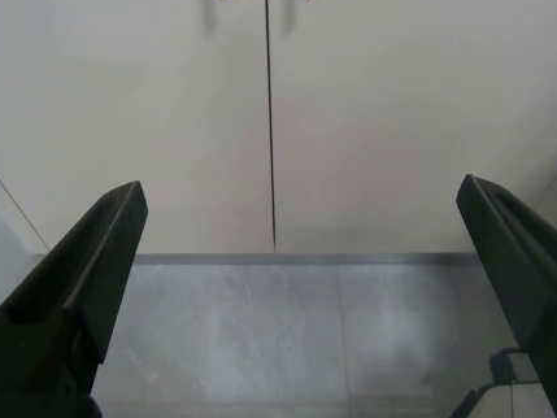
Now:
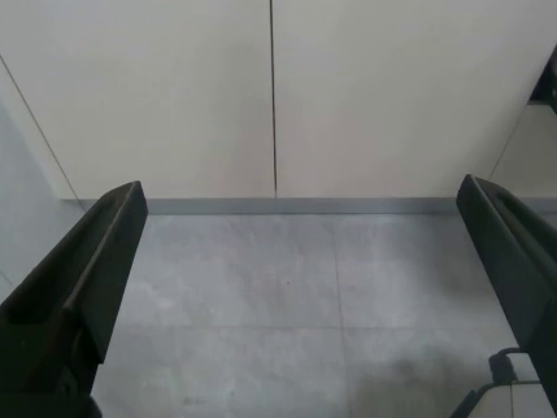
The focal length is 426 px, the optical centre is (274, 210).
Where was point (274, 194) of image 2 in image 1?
[273, 249]
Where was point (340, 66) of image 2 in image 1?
[350, 123]
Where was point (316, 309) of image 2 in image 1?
[320, 381]
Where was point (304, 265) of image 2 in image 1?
[307, 326]
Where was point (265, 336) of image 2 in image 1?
[263, 416]
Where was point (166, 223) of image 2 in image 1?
[154, 275]
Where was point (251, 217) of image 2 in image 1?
[247, 266]
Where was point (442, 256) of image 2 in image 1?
[460, 314]
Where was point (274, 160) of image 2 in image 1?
[272, 217]
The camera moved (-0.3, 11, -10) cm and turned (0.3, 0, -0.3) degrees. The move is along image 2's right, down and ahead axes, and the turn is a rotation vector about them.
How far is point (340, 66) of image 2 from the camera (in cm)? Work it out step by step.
In image 1: (350, 123)
Lens distortion: small
Without the rotation = (350, 123) rotated by (-0.3, 0, 0.3) degrees = (350, 126)
Parallax in y = 126 − 66 = 60 px
Pixels from centre = 126 − 210 = -84 px
Depth = (focal length × move down − pixels from centre × move ahead) / parallax = (426 × 11 − (-84) × (-10)) / 60 = (4686 − 840) / 60 = 3846 / 60 = 64.1 cm
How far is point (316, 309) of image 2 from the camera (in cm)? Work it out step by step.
In image 1: (320, 381)
Lens distortion: small
Without the rotation = (320, 381) rotated by (-0.3, 0, 0.3) degrees = (319, 384)
Parallax in y = 384 − 309 = 75 px
Pixels from centre = 384 − 210 = 174 px
Depth = (focal length × move down − pixels from centre × move ahead) / parallax = (426 × 11 − 174 × (-10)) / 75 = (4686 − (-1740)) / 75 = 6426 / 75 = 85.7 cm
